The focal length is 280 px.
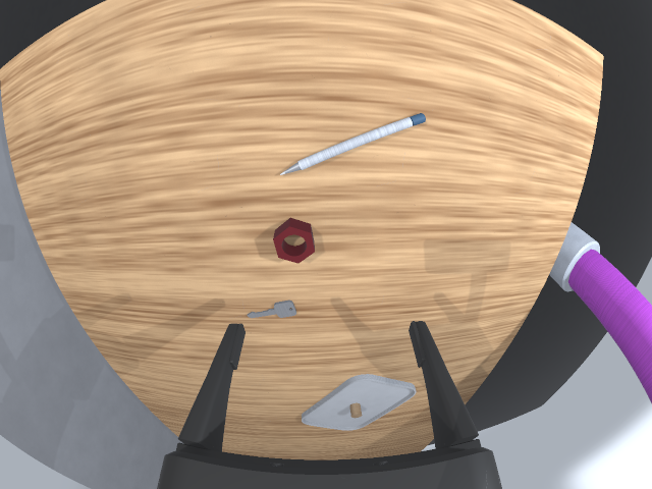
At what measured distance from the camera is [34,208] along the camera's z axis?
7.74 inches

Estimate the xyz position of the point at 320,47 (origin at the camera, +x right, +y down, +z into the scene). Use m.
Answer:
(-0.004, -0.143, 0.164)

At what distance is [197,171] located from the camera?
20.6 cm

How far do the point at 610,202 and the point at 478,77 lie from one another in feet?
7.94

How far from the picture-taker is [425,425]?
0.53 metres

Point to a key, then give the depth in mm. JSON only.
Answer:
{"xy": [278, 310], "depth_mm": 285}

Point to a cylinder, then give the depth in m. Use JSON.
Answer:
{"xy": [356, 411], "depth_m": 0.400}

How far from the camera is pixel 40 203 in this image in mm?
195

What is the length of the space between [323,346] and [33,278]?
54.2 centimetres

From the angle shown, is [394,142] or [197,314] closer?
[394,142]

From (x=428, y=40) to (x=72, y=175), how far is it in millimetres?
348

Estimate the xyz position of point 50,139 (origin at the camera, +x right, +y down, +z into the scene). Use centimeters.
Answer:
(-28.1, -10.7, 16.4)

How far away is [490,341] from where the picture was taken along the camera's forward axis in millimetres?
363

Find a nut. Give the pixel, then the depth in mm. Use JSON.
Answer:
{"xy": [293, 250], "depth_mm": 242}

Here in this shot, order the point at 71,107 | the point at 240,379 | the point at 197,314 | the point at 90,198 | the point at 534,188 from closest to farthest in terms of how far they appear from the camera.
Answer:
1. the point at 71,107
2. the point at 90,198
3. the point at 534,188
4. the point at 197,314
5. the point at 240,379

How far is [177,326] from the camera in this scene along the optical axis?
298mm

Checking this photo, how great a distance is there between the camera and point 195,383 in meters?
0.37

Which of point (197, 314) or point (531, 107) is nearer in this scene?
point (531, 107)

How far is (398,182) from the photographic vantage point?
0.22 m

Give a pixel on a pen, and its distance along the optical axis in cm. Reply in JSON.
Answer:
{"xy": [357, 142], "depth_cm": 19.6}

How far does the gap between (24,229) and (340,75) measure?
1.871 feet
